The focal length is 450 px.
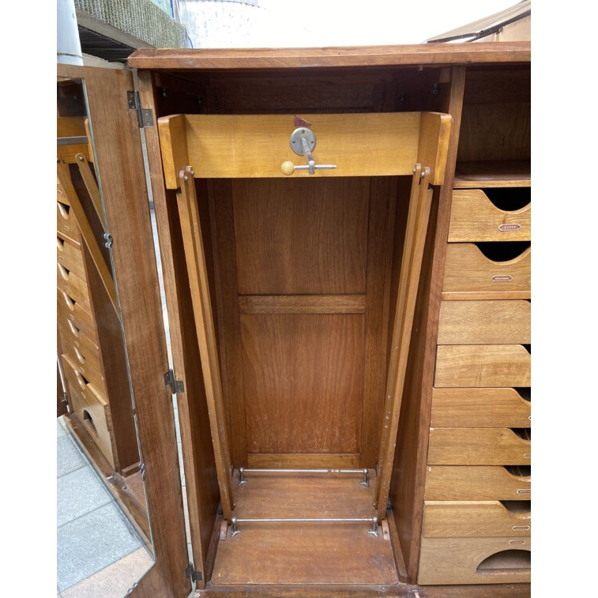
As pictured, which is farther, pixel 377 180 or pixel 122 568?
pixel 377 180

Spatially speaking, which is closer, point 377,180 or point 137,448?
point 137,448

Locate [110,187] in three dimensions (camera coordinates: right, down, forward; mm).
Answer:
(-418, -247, 997)

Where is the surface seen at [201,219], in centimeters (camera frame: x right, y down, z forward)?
(-31, -25, 143)

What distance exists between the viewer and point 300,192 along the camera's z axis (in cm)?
155

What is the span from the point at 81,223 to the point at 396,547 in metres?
1.47

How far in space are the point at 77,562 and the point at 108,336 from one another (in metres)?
0.59

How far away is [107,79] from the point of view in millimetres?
935

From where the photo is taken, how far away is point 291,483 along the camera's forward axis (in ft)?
6.22

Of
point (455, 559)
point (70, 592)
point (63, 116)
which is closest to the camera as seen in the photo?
point (63, 116)

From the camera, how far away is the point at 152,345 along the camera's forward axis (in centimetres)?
117

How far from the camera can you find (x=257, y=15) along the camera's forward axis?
249cm

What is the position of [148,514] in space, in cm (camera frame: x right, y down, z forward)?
(-43, 62, 129)

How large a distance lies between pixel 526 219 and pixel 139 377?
1042mm

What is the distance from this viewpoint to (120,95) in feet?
3.17

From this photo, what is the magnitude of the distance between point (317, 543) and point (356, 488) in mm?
314

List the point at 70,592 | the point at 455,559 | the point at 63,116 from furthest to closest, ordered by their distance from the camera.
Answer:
the point at 455,559 > the point at 70,592 > the point at 63,116

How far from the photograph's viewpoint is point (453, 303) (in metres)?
1.17

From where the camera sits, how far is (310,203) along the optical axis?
61.4 inches

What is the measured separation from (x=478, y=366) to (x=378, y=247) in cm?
57

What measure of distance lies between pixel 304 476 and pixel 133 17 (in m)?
1.88

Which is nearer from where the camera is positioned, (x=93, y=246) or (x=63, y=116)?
(x=63, y=116)

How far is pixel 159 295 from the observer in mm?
1204
